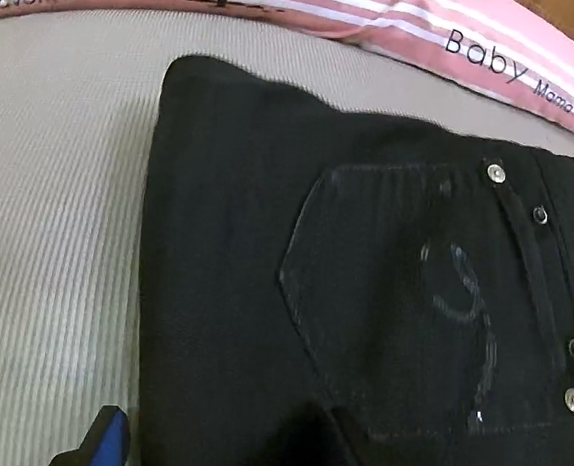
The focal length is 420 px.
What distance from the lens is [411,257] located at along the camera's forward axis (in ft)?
0.502

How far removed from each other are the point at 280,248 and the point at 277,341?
0.032 meters

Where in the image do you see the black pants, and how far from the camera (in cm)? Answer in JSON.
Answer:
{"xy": [356, 321], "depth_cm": 13.2}

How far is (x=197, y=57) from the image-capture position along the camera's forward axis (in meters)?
0.179

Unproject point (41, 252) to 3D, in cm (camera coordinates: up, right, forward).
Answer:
(-0.5, -9.6, 14.4)

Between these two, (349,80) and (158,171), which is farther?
(349,80)

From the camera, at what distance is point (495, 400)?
5.03 inches

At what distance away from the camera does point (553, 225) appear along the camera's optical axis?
174 millimetres

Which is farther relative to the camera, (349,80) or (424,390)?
(349,80)

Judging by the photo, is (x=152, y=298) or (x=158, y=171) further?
(x=158, y=171)

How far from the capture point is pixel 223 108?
0.525 ft

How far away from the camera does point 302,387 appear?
11.3cm

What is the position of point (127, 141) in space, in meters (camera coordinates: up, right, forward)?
(0.048, -0.077, 0.194)

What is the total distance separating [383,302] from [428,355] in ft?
0.079

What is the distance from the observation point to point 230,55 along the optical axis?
0.272 m

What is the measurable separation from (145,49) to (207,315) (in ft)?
0.724

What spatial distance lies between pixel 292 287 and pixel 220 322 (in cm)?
2.7

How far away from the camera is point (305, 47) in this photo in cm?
31.0
